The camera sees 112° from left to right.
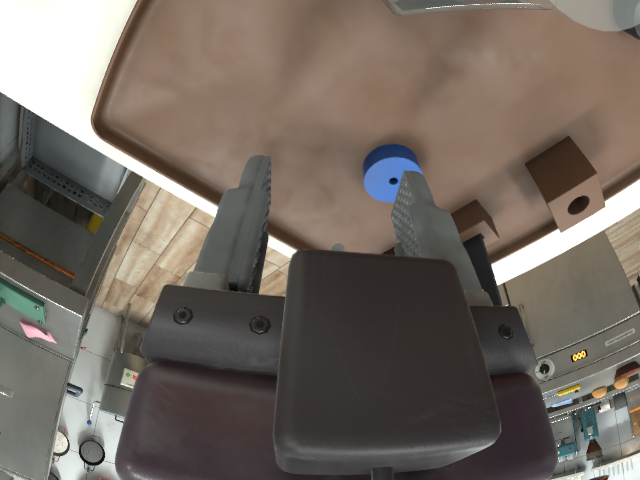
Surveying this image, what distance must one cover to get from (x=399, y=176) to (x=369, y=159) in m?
0.021

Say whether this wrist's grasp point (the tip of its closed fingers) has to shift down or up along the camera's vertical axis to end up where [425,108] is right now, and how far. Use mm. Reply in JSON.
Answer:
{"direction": "up", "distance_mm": 49}

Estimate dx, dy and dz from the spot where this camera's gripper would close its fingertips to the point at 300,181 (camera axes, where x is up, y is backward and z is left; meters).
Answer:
(0.014, -0.062, 0.020)

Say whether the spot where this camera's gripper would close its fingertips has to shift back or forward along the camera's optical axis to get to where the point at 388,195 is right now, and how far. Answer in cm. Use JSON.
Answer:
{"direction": "forward", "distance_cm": 5.0}

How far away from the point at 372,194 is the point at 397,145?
3.5cm

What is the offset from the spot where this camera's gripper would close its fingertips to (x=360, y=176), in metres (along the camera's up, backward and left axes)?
(0.016, -0.057, -0.020)

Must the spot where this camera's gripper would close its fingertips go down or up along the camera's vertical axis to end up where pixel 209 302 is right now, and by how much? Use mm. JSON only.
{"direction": "down", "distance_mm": 40}

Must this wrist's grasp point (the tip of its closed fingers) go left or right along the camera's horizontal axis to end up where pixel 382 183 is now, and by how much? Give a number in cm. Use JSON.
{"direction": "right", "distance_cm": 3.2}

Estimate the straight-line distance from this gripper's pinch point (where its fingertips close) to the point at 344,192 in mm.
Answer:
70

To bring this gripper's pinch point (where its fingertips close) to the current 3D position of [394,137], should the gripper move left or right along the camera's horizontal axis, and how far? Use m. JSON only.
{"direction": "right", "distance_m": 0.038}

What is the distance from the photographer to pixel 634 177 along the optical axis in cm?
17.5

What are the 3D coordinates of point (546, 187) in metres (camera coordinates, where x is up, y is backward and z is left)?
(0.033, -0.172, -0.144)

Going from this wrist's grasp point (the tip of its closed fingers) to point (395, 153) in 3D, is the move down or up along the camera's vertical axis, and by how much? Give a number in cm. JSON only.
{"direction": "up", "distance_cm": 2.5}

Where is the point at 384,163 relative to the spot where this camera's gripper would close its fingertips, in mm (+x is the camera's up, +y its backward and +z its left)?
(19, -30, -31)

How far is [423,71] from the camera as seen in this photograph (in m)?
0.152

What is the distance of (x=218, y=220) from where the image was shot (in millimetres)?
108

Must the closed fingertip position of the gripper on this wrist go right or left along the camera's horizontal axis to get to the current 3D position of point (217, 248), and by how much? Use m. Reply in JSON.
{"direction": "left", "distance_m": 0.039}

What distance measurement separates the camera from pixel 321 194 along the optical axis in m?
0.227

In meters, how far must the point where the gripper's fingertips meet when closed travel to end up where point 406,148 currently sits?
0.065

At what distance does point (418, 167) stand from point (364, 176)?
0.034 meters
